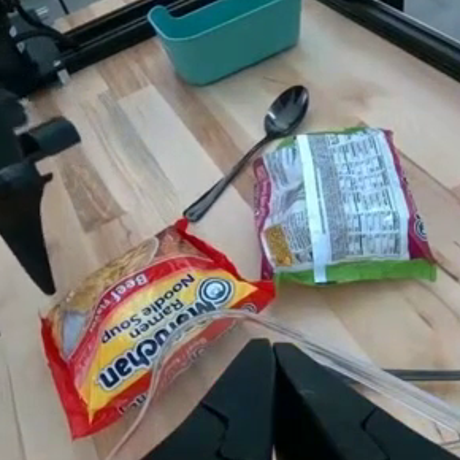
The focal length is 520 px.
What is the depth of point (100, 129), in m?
0.545
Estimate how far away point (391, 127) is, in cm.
44.5
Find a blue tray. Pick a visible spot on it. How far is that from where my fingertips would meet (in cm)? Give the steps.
Where the fingertips would meet: pixel (275, 362), depth ~ 10.9 cm
Blue tray: pixel (241, 29), depth ~ 51.6 cm
Ahead = object depth - fingertip depth = 51.6 - 10.9 = 40.7 cm
Right of the fingertips ~ 0.6 cm
Down from the fingertips ~ -26.5 cm
Straight-line distance = sqrt(ahead**2 + right**2 + down**2) = sqrt(40.7**2 + 0.6**2 + (-26.5)**2) = 48.6 cm
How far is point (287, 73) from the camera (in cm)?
53.3
